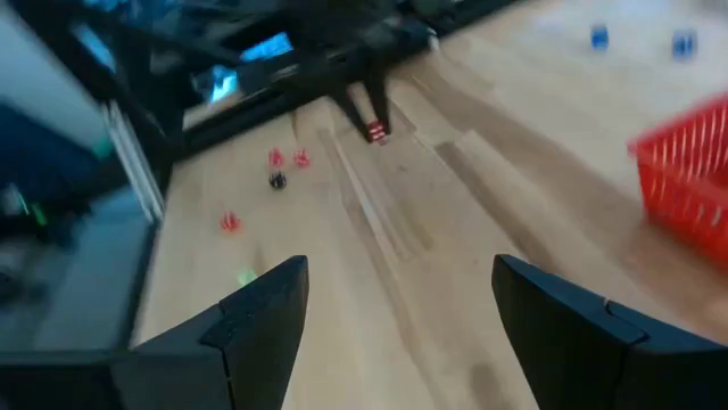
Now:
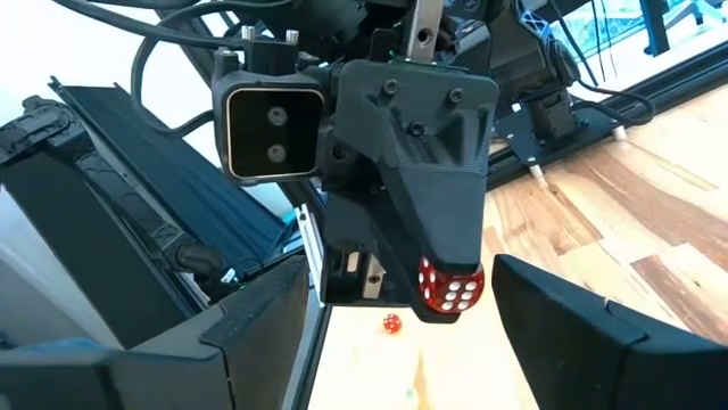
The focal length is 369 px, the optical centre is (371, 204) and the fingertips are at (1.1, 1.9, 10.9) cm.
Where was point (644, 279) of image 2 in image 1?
[443, 159]
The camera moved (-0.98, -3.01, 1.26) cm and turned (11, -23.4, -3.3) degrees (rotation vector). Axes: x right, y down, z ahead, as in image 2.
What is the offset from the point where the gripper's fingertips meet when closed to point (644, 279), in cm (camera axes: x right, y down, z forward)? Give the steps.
Same point in image 1: (443, 159)
Lens distortion: small
With the camera's turn undone = (443, 159) rotated by (-11, 23.4, 3.3) degrees = (625, 239)
Parallax in y = 239 - 279 = -40 px
Pixels from centre = 239 - 204 = 35 px
Depth = (focal length * move down - pixels from centre * move ahead) / parallax = (369 * (-3.01) - 35 * 1.26) / (-40) = (-1110.69 - 44.1) / (-40) = -1154.79 / (-40) = 28.9 cm
Right of the camera ~ 21.7 cm
Down from the camera ~ 6.0 cm
From the fingertips = (right, down, depth) - fingertips = (21.7, 6.0, 28.9) - (1.1, 1.9, 10.9) = (20.6, 4.1, 18.0) cm
Is that point where the fingertips would close? no
